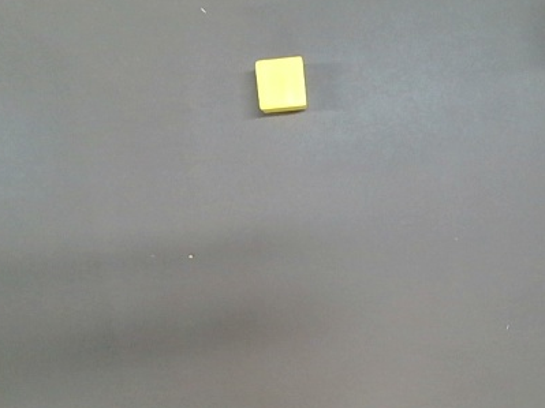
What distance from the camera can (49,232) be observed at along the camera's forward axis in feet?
2.114

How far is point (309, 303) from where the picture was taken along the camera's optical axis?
2.061 feet

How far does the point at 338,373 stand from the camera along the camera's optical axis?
633 millimetres

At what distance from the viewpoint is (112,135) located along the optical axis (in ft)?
2.065

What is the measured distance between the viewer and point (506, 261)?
0.607m

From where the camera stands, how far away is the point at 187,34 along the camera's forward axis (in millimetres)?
615

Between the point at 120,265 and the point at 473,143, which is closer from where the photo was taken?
the point at 473,143

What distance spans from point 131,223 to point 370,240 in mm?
282

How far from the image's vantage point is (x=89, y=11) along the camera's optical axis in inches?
24.42

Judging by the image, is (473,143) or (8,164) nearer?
(473,143)

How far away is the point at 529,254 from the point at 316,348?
0.280 meters

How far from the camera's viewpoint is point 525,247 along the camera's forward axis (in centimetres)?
60.4

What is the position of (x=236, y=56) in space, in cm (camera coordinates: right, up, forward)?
(-3.8, 16.3, 61.2)

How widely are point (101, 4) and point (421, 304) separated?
50.0 centimetres

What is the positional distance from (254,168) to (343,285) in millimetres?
173

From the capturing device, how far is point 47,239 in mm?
645

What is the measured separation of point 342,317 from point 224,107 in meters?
0.282

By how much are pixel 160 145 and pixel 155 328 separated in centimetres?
21.9

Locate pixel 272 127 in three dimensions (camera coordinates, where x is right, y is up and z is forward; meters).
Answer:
(0.001, 0.086, 0.615)

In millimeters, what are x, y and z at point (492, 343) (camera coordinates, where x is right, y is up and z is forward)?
(270, -170, 616)
